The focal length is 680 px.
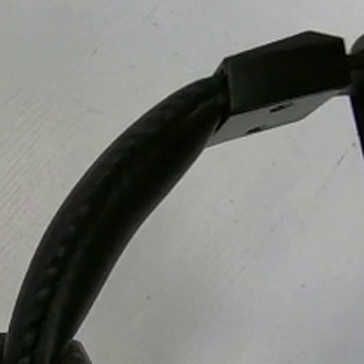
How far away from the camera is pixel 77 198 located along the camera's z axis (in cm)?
12.6

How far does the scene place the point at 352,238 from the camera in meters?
0.39

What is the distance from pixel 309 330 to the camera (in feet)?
1.21

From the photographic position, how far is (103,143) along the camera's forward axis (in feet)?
1.17

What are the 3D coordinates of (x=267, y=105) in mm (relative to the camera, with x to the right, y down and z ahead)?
(16, -14, 139)

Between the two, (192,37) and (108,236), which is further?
(192,37)

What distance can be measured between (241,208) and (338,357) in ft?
0.31

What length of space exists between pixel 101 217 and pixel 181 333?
0.755ft

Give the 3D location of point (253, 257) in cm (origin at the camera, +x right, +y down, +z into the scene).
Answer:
(3.7, 4.0, 36.9)

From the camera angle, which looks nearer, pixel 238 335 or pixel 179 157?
pixel 179 157

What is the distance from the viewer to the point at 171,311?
0.34 meters

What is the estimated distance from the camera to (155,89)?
0.38m

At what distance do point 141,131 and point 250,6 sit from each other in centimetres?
30.0

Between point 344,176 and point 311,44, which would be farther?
point 344,176

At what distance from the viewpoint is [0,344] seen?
0.12 metres

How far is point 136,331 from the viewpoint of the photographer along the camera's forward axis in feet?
1.09

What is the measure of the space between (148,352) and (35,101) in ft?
0.46
